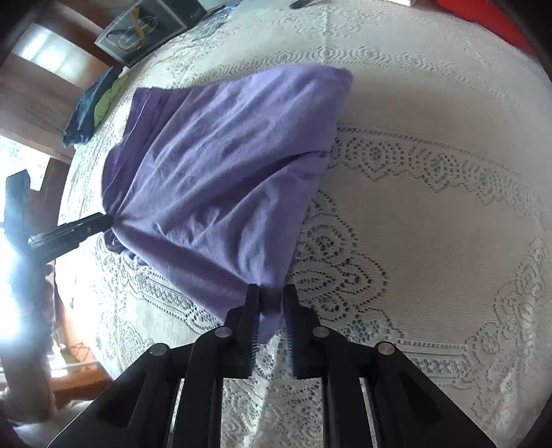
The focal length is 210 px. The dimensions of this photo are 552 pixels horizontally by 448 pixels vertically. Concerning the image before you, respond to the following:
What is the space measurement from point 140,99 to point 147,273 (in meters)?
0.218

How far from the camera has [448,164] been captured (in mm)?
109

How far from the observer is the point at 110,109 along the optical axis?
0.356m

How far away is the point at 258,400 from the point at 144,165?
0.800ft

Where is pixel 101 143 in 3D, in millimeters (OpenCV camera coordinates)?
(-376, -201, 323)

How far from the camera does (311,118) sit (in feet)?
0.377

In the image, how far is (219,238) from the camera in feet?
0.427

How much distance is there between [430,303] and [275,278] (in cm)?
10.3

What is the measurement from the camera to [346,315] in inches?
4.84

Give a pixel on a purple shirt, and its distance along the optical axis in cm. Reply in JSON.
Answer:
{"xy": [220, 172], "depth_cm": 13.5}

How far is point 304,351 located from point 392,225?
0.096 metres

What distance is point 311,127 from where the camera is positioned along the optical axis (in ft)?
0.384

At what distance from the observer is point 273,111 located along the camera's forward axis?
0.417 ft

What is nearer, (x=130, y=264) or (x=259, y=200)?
(x=259, y=200)

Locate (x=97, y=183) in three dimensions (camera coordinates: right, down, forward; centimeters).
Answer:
(-32.6, -9.5, 28.9)

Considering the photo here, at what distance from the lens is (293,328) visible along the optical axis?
81mm

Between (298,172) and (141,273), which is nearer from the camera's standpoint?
(298,172)

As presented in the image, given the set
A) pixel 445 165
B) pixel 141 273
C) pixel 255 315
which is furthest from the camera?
pixel 141 273
